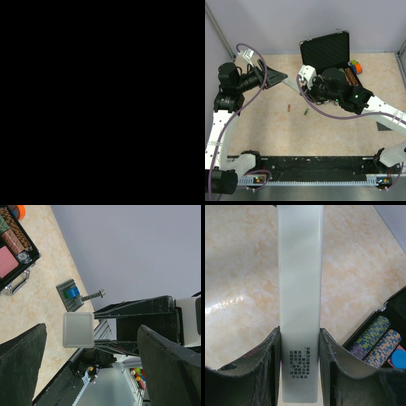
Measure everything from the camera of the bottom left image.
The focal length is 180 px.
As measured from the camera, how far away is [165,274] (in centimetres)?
81.8

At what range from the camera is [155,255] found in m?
0.81

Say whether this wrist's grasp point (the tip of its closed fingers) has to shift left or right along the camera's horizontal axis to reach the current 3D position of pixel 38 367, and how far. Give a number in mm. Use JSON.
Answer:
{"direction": "left", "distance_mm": 36}

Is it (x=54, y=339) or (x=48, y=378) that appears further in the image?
(x=54, y=339)

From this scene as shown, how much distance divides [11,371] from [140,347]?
0.09 meters

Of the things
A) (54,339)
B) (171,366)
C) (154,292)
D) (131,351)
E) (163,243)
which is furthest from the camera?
(154,292)

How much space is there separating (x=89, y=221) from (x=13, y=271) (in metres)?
0.50

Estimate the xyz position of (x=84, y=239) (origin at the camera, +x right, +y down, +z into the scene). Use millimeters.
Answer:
(-79, -326, 896)

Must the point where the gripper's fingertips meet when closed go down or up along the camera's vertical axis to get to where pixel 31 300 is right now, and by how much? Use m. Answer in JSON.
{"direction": "up", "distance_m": 0.036}

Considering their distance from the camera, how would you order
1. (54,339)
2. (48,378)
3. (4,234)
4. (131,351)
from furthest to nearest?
(54,339) > (48,378) > (4,234) > (131,351)

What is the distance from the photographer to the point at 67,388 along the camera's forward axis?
0.61 m

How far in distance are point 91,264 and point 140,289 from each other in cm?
27.7

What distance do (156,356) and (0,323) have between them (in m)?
0.47

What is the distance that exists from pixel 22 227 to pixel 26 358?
591 millimetres

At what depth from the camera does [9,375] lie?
8.1cm

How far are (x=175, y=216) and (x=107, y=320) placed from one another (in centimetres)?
58.0

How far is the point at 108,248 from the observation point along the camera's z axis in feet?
2.85

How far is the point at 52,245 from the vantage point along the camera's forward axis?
755mm

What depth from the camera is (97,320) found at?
92.7cm

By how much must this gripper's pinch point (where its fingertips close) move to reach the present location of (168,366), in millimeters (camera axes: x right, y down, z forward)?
(41, 10, -60)

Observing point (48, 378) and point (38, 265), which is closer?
point (48, 378)

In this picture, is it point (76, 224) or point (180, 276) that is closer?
point (180, 276)

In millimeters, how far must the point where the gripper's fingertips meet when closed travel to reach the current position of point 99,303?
837

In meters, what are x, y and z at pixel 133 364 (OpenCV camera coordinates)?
(0.179, 0.323, 1.004)

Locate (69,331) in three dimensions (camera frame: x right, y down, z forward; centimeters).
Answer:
(-2.6, 2.1, 14.8)

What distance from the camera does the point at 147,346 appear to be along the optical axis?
0.12m

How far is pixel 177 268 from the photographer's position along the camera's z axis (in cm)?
79.3
